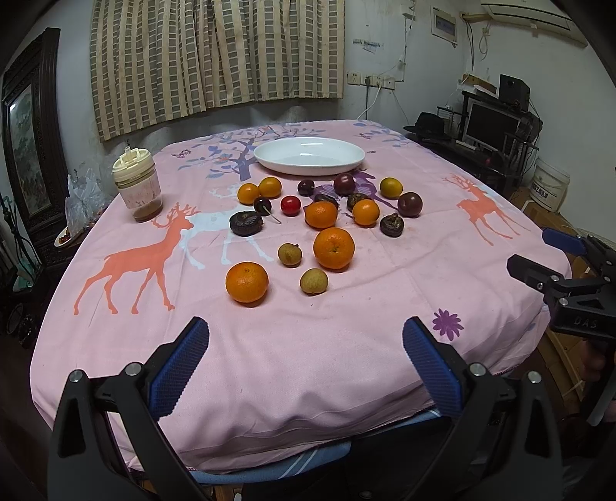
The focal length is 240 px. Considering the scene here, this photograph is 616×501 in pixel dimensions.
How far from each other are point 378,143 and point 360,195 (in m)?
0.41

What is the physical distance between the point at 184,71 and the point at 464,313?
1312 mm

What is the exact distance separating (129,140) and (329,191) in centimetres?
133.7

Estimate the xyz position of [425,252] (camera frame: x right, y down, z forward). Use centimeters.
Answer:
(15.4, -0.2, 27.6)

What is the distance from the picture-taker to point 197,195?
40.5 cm

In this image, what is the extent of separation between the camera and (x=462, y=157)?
97.7 centimetres

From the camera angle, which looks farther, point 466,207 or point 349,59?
point 349,59

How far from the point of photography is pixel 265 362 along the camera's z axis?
0.550 ft

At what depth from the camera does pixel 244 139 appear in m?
0.69

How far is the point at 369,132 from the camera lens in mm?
778

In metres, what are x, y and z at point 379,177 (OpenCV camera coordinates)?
(0.154, -0.158, 0.459)

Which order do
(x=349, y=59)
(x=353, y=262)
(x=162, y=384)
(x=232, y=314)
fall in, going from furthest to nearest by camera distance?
1. (x=349, y=59)
2. (x=353, y=262)
3. (x=232, y=314)
4. (x=162, y=384)

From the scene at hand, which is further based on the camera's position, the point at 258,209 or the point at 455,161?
the point at 455,161

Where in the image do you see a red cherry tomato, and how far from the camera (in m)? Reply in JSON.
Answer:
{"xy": [290, 204], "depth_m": 0.340}

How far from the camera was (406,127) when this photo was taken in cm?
129.4

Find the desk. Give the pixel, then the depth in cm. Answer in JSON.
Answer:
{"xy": [347, 347], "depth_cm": 17.6}

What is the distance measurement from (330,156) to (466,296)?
0.46 meters

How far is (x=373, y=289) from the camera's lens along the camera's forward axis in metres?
0.23

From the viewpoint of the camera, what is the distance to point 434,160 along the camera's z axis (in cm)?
54.6
